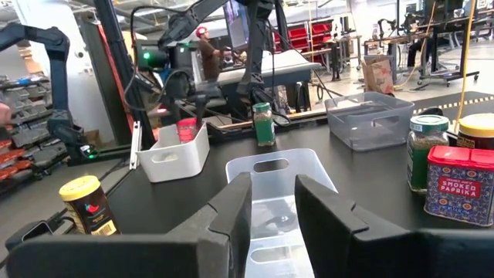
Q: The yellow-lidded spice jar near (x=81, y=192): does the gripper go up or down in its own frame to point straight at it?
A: It's down.
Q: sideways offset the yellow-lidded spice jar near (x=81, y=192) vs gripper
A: Looks like 24.3 centimetres left.
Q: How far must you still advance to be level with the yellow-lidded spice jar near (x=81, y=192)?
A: Approx. 19.9 centimetres.
